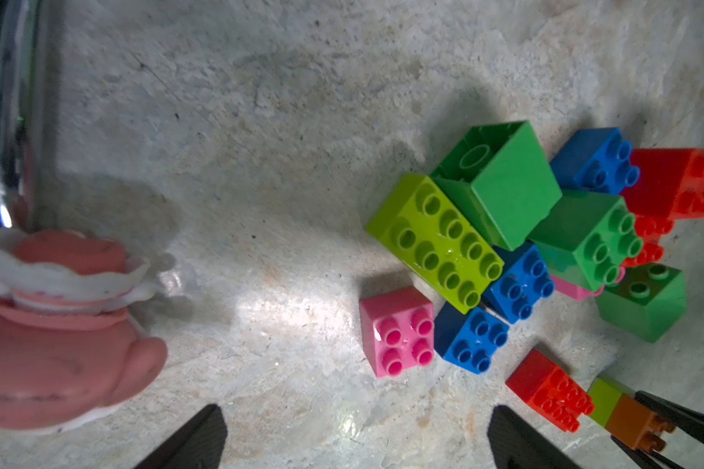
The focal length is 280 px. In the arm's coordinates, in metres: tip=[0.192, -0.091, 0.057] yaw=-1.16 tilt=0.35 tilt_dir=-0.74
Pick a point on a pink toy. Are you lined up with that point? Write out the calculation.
Pink toy: at (399, 313)
Where the gripper would land: (325, 330)
Error right in the picture ≈ 0.030 m
Error up in the picture ≈ 0.014 m
Picture right, in the arm's axes = (cos(yaw), sin(yaw)) = (cos(-1.16), sin(-1.16)) = (0.399, -0.917)
Picture up, in the arm's axes = (-sin(yaw), cos(yaw)) = (0.917, 0.399)
Move = error right × picture right + error up × picture up = 0.030 × (0.399, -0.917) + 0.014 × (0.917, 0.399) = (0.025, -0.022) m
New position = tip + move = (0.192, -0.091) + (0.025, -0.022) = (0.217, -0.113) m
Distance to move = √(0.025² + (-0.022)²) = 0.033 m
Lined up (within 0.02 m)? 0.033 ≥ 0.02, so no
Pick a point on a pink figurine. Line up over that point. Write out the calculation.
Pink figurine: at (60, 356)
Where the gripper would land: (325, 330)
Error right in the picture ≈ -0.082 m
Error up in the picture ≈ 0.029 m, after correcting for the viewing angle (in raw pixels, the point is below the landing spot)
Picture right, in the arm's axes = (cos(yaw), sin(yaw)) = (cos(-1.16), sin(-1.16)) = (0.399, -0.917)
Picture up, in the arm's axes = (-sin(yaw), cos(yaw)) = (0.917, 0.399)
Move = error right × picture right + error up × picture up = -0.082 × (0.399, -0.917) + 0.029 × (0.917, 0.399) = (-0.006, 0.087) m
New position = tip + move = (0.192, -0.091) + (-0.006, 0.087) = (0.186, -0.004) m
Distance to move = √((-0.006)² + 0.087²) = 0.087 m
Lined up to begin with (within 0.02 m)? 0.087 ≥ 0.02, so no
